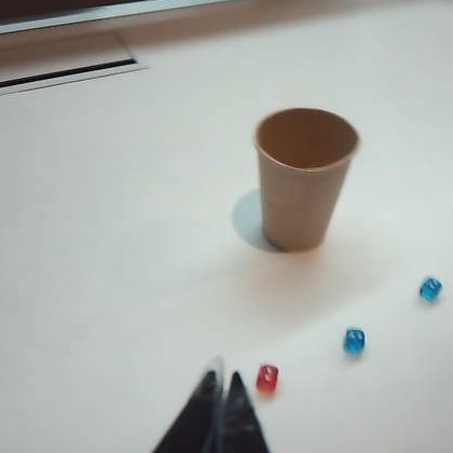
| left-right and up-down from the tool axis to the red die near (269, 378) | 0.8 cm to the right / 15.3 cm down |
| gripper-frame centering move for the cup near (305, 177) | 3.0 cm to the right / 6.1 cm down |
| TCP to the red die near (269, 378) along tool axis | 13.5 cm |
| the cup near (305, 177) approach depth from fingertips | 21.2 cm |
